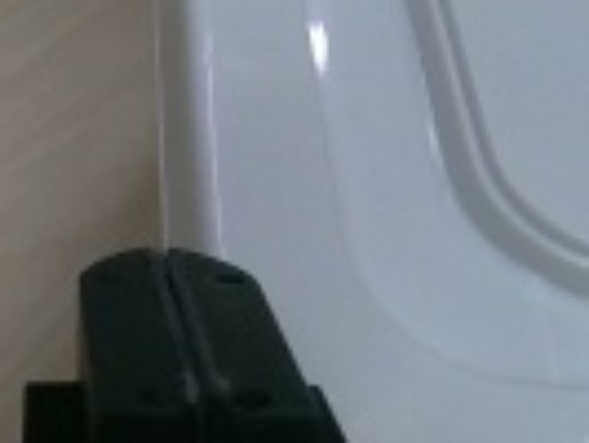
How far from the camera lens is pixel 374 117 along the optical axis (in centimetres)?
11.9

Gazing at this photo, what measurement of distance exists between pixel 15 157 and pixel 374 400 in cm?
20.3

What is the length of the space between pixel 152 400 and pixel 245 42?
58mm

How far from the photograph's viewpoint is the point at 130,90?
297mm

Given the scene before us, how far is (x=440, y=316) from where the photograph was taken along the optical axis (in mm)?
101

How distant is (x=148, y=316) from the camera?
8.8 centimetres

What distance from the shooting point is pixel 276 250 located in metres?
0.100

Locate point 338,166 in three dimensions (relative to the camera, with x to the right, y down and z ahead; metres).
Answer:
(0.004, -0.006, 0.110)

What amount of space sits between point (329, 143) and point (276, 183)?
0.010 m

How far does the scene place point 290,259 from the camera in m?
0.100

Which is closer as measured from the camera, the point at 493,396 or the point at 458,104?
the point at 493,396

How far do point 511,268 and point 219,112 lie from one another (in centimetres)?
3.5

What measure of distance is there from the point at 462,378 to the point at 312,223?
0.83 inches

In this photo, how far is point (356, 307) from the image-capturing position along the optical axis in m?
0.099

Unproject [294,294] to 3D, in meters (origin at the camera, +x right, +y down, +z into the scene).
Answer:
(0.000, 0.007, 0.098)

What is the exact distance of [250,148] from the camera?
108mm

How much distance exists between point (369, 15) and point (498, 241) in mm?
40

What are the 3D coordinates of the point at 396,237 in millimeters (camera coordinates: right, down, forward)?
(10, 2, 105)

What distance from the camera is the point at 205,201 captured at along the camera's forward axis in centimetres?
10.2
